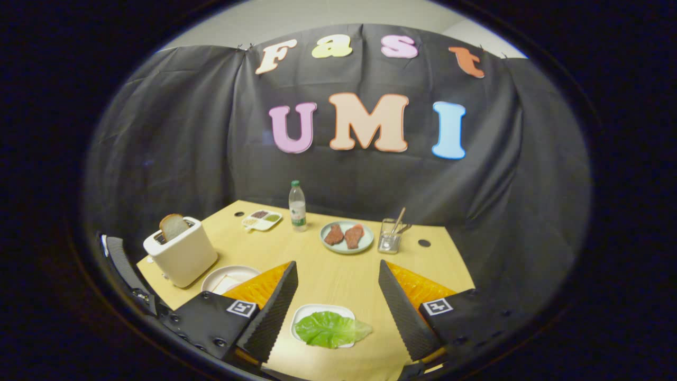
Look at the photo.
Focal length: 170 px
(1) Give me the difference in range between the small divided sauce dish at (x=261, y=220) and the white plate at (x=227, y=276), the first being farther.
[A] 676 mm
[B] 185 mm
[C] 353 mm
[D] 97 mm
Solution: C
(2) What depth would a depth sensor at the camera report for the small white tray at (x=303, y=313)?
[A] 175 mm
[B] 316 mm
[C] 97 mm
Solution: B
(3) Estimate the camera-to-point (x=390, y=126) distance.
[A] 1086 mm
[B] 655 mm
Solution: B
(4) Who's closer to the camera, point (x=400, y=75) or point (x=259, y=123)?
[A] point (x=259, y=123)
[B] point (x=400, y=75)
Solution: B
